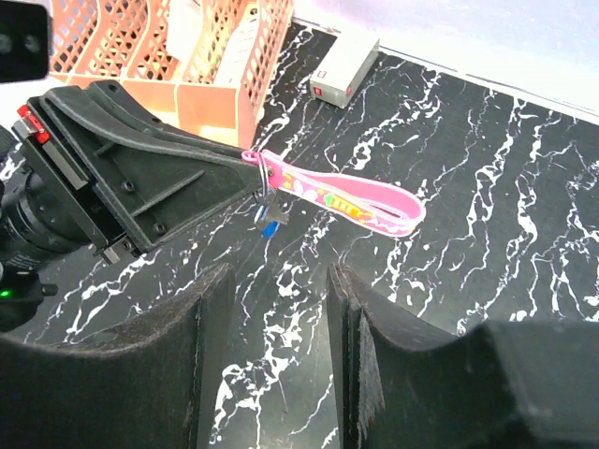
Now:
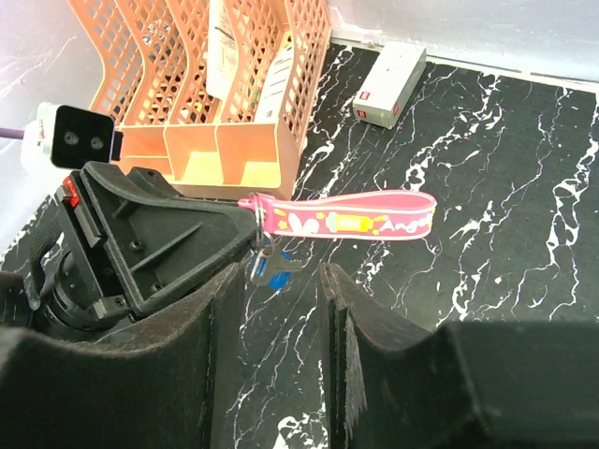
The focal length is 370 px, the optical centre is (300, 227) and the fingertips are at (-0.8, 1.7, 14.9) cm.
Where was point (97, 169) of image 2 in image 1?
[65, 100]
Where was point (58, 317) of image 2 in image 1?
[20, 233]
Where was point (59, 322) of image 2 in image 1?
[20, 237]
